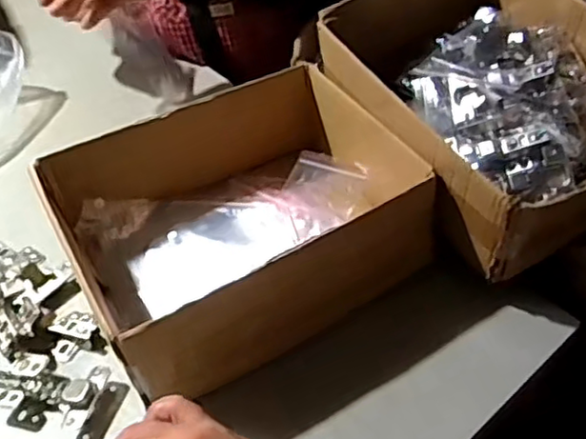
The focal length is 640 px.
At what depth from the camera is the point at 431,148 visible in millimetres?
584

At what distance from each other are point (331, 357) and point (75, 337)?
0.818 feet

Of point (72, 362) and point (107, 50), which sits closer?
point (72, 362)

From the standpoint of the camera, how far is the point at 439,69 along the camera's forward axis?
0.669m

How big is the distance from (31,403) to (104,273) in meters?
0.141

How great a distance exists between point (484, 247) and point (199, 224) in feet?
1.023

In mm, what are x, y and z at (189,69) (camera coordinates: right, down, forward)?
(-150, -224, 987)

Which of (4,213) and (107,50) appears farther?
(107,50)

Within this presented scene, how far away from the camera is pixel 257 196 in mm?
737

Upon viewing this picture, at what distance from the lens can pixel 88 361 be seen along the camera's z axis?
63.4cm

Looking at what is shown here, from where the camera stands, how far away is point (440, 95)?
677 mm

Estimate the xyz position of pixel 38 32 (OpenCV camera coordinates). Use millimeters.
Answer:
(-399, -298, 1090)

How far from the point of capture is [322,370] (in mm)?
662

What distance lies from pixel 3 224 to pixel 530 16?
664 mm

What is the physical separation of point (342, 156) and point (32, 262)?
13.76 inches

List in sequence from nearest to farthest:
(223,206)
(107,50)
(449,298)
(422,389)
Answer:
1. (422,389)
2. (449,298)
3. (223,206)
4. (107,50)

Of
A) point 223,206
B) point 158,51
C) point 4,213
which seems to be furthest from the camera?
point 158,51

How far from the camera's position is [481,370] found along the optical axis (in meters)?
0.597

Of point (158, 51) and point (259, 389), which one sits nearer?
point (259, 389)

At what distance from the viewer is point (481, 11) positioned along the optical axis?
728 mm

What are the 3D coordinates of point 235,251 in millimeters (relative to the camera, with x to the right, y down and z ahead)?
(-58, 35, 693)

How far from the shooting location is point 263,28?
3.257ft

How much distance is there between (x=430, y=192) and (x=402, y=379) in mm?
178
